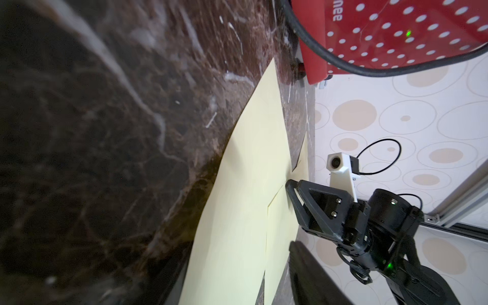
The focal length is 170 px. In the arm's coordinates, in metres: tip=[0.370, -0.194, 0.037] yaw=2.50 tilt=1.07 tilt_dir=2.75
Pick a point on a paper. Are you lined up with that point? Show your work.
Paper: pixel (227, 256)
Spot straight below the gripper: (205, 232)
Offset right in the image ≈ 0.023 m
Offset up in the image ≈ -0.038 m
Image right, in the arm's axes = (cos(yaw), sin(yaw)) = (cos(2.50), sin(2.50)) = (-0.801, 0.598)
Image up, in the arm's axes = (-sin(yaw), cos(yaw)) = (-0.598, -0.801)
Move = offset right × image right + offset up × image up = 0.023 × (-0.801, 0.598) + (-0.038) × (-0.598, -0.801) = (0.004, 0.044) m
Target = tip + move = (0.370, -0.194) + (0.004, 0.044) = (0.374, -0.150) m
Distance to move = √(0.004² + 0.044²) = 0.044 m
Lined up (within 0.02 m)? 0.044 ≥ 0.02, so no
